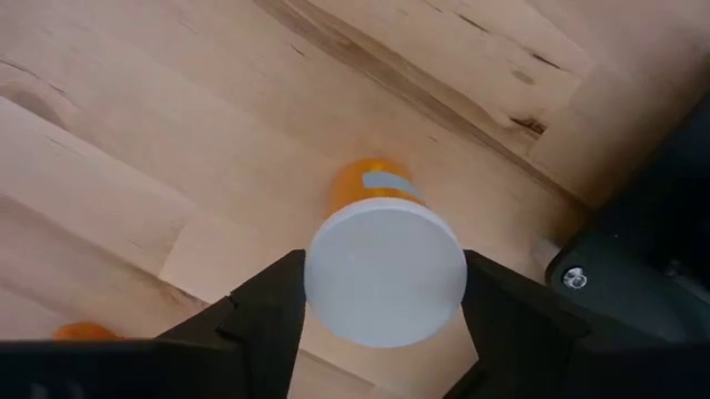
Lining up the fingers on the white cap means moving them zero centimetres to the left and one centimetre up.
